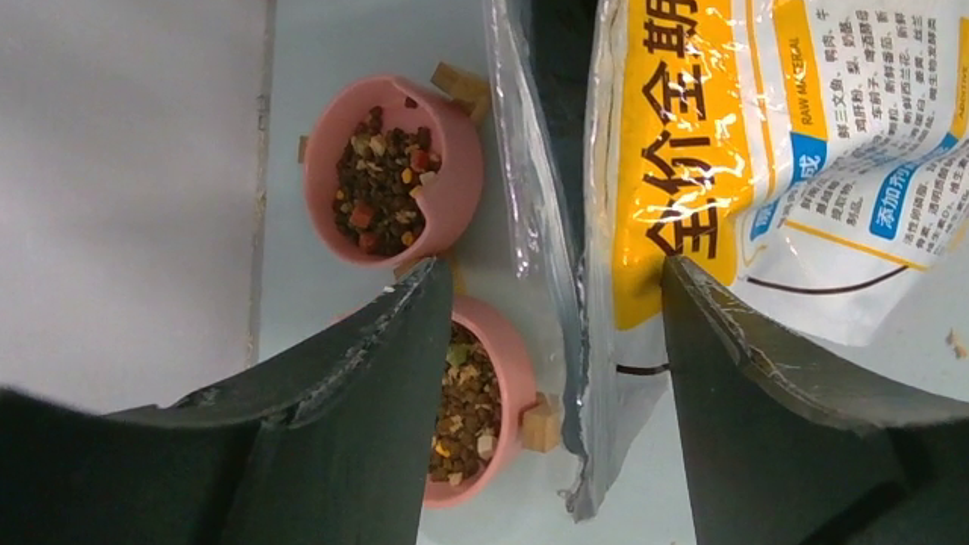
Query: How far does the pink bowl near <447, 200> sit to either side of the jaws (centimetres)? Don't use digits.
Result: left by seven centimetres
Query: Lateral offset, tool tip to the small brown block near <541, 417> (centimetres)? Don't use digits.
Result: left by one centimetre
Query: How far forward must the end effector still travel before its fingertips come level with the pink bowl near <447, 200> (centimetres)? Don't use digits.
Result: seventeen centimetres
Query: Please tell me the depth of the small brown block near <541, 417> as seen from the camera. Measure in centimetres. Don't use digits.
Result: thirty-seven centimetres
